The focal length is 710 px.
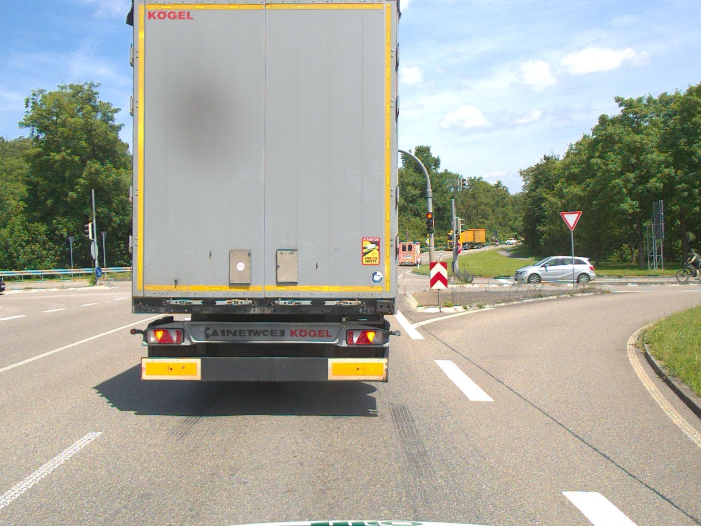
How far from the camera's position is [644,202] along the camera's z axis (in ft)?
177

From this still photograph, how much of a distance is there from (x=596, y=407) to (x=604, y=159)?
4762cm

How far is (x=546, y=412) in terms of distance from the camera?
713cm

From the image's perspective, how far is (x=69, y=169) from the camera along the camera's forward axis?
53842 millimetres

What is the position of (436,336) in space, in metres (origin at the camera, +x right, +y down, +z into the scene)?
(1.71, 1.40, 14.20)

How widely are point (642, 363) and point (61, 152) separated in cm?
5042

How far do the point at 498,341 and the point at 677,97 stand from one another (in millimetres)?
45432

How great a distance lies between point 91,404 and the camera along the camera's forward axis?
24.5ft

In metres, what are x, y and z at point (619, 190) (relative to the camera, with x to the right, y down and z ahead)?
(19.08, -4.91, 50.72)

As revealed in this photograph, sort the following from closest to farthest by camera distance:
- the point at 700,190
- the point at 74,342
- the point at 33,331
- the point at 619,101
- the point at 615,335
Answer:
the point at 74,342
the point at 615,335
the point at 33,331
the point at 700,190
the point at 619,101

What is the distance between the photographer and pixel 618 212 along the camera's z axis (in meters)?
53.8

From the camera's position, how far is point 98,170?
173 ft

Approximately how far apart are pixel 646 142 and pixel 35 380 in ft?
162

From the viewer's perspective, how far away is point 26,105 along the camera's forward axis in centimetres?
5213

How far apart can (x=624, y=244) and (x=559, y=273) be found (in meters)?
42.4

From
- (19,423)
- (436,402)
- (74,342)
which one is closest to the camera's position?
(19,423)

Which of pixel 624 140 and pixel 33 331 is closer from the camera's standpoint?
pixel 33 331

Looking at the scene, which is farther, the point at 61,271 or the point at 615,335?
the point at 61,271

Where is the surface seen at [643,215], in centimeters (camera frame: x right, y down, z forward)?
(2438, -377, 5964)

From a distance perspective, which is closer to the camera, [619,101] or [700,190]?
[700,190]

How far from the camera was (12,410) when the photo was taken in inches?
281

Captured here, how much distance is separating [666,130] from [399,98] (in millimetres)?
51817

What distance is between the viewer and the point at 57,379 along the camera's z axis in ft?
29.6
